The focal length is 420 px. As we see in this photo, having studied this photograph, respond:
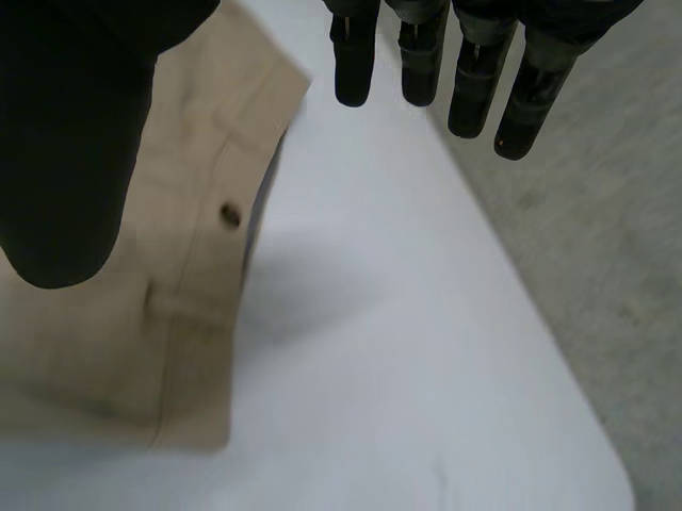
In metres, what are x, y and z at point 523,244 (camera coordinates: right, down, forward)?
(0.290, -0.012, 0.651)

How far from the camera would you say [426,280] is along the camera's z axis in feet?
1.511

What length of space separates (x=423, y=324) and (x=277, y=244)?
0.175 m

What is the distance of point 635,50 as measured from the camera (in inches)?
20.84

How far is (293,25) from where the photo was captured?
20.75 inches

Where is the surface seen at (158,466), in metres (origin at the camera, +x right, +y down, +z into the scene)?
(-0.091, 0.109, 0.211)

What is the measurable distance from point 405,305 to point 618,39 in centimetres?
46.0

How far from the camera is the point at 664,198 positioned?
1.744 feet

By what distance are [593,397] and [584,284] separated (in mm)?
171

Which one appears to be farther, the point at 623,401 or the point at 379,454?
the point at 623,401

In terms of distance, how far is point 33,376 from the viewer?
0.639 ft

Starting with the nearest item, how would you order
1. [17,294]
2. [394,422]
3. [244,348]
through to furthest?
1. [17,294]
2. [244,348]
3. [394,422]

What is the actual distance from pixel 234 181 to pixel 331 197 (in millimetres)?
115

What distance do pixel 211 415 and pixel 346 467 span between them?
10.5 cm

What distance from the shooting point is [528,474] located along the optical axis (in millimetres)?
424

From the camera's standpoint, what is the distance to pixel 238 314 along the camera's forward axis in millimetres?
283

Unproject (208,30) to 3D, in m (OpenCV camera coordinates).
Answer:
(-0.115, -0.198, 0.372)

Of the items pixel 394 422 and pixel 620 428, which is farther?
pixel 620 428

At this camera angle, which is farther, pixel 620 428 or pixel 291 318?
pixel 620 428

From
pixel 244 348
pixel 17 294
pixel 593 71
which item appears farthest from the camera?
pixel 593 71

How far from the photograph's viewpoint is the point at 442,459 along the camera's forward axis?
34.9 centimetres

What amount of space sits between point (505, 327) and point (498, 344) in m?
0.045

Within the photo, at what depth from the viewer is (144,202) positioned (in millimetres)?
270
